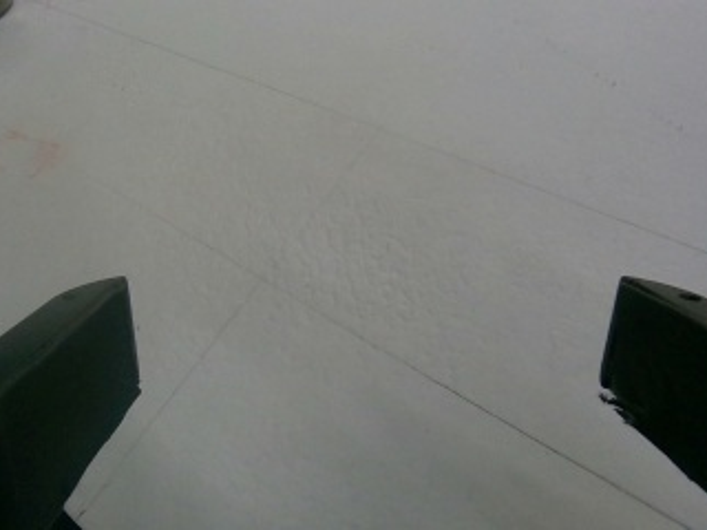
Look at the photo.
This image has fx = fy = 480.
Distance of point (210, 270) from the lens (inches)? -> I'd say 8.1 inches.
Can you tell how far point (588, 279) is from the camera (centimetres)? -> Its depth is about 18.6 centimetres.
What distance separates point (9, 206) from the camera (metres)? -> That's 0.236 metres.
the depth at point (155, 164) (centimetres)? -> 23.8 centimetres.
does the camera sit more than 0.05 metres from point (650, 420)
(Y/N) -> Y
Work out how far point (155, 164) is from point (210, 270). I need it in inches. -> Roughly 2.9 inches.
